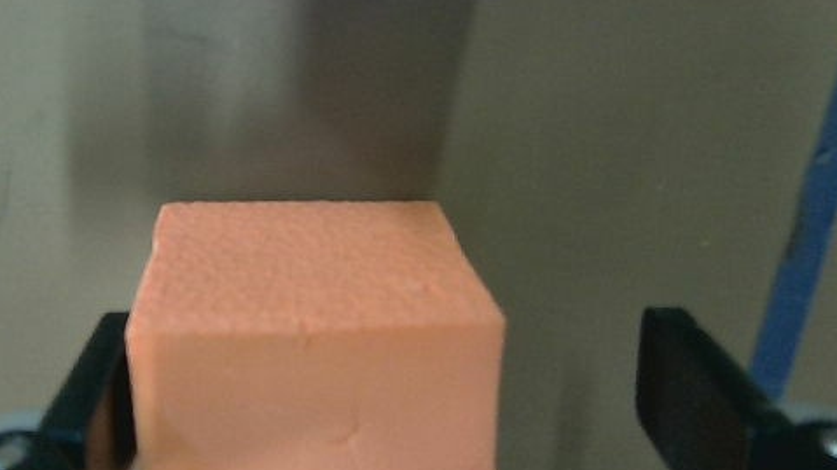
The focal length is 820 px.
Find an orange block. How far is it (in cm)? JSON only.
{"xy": [313, 343], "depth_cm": 12.0}
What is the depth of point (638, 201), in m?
0.179
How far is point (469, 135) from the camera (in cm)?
17.4
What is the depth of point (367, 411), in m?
0.122
